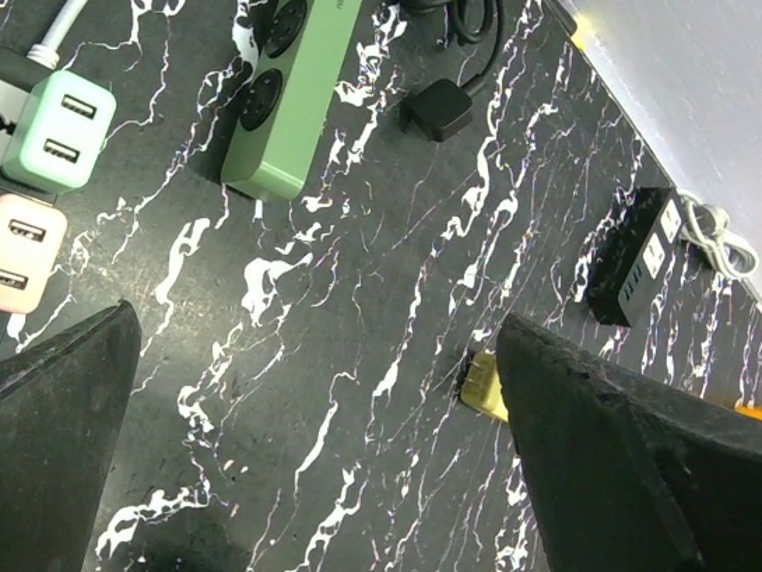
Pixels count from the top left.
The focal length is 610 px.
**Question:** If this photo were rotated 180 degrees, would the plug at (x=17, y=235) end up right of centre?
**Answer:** yes

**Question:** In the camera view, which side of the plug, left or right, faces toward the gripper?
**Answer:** right

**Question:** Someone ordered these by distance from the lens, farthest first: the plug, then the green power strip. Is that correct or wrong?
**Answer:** wrong

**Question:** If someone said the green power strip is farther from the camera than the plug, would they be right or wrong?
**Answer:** right

